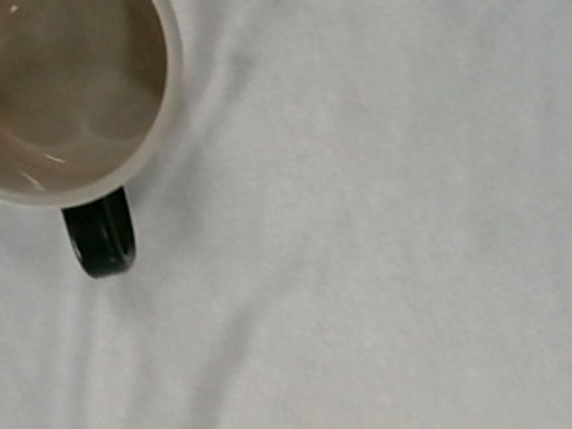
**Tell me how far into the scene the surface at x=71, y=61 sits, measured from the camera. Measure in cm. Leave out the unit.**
32.4

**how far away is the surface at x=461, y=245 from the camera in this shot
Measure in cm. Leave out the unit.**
35.4

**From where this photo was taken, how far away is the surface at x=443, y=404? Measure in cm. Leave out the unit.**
36.3

